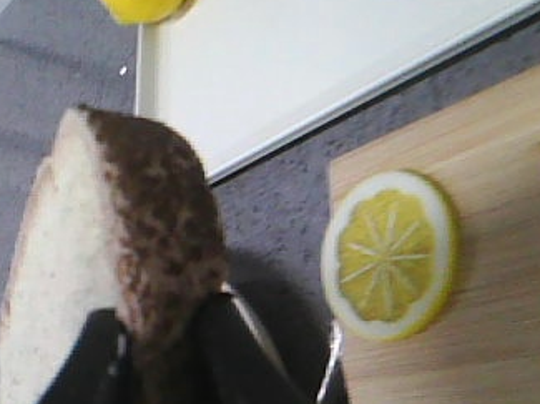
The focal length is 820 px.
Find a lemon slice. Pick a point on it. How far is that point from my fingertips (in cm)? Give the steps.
Where the fingertips would meet: pixel (175, 366), depth ≈ 11.7 cm
Lemon slice: pixel (389, 243), depth ≈ 28.1 cm
Forward = object depth - fingertip depth = 28.1 - 11.7 = 16.4 cm
Right of the fingertips ≈ 7.8 cm
Down from the fingertips ≈ 0.3 cm
Distance = sqrt(forward^2 + right^2 + down^2) = sqrt(16.4^2 + 7.8^2 + 0.3^2) = 18.2 cm
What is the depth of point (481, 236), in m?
0.255
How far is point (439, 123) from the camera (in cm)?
28.1
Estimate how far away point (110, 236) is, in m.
0.117
